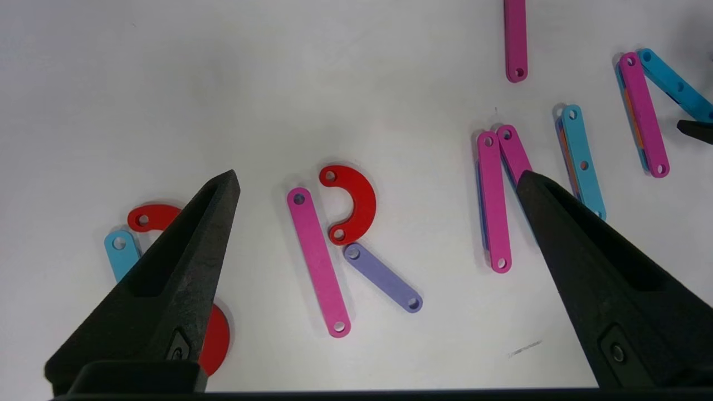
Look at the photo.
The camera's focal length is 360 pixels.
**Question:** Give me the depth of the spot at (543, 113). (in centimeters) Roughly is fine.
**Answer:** 34 cm.

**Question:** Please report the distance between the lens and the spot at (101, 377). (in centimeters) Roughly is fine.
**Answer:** 6 cm.

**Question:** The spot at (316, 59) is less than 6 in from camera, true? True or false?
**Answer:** False.

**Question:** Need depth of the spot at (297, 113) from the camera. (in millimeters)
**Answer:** 304 mm.

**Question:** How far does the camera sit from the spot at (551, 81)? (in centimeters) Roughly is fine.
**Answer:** 35 cm.

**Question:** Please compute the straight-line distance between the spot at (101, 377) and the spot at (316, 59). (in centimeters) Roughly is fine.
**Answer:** 29 cm.

